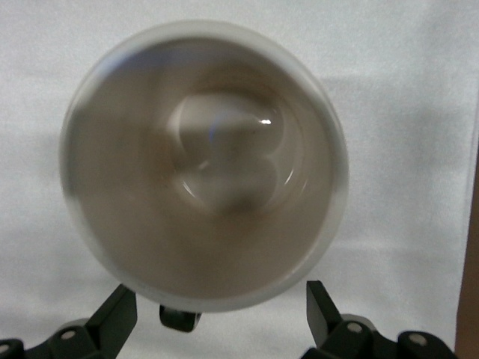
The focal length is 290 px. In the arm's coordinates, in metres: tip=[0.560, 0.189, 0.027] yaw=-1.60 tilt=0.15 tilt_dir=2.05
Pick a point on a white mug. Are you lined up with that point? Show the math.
White mug: at (203, 166)
Spot straight below the gripper: (228, 267)
Gap right in the picture ≈ -0.013 m
Gap up in the picture ≈ 0.066 m
Picture right, in the arm's axes = (cos(yaw), sin(yaw)) = (cos(-1.60), sin(-1.60)) = (-0.029, -1.000)
Picture up, in the arm's axes = (-sin(yaw), cos(yaw)) = (1.000, -0.029)
Move = gap right × picture right + gap up × picture up = -0.013 × (-0.029, -1.000) + 0.066 × (1.000, -0.029) = (0.066, 0.011) m
Goal = tip + move = (0.560, 0.189) + (0.066, 0.011) = (0.626, 0.200) m
Distance to move = √(0.066² + 0.011²) = 0.067 m
Lined up (within 0.02 m)? 0.067 ≥ 0.02, so no
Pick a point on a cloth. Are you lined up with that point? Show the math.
Cloth: at (394, 63)
Spot straight below the gripper: (228, 267)
Gap right in the picture ≈ 0.091 m
Gap up in the picture ≈ 0.122 m
Picture right, in the arm's axes = (cos(yaw), sin(yaw)) = (cos(-1.60), sin(-1.60)) = (-0.029, -1.000)
Picture up, in the arm's axes = (-sin(yaw), cos(yaw)) = (1.000, -0.029)
Move = gap right × picture right + gap up × picture up = 0.091 × (-0.029, -1.000) + 0.122 × (1.000, -0.029) = (0.119, -0.095) m
Goal = tip + move = (0.560, 0.189) + (0.119, -0.095) = (0.679, 0.094) m
Distance to move = √(0.119² + (-0.095)²) = 0.152 m
Lined up (within 0.02 m)? 0.152 ≥ 0.02, so no
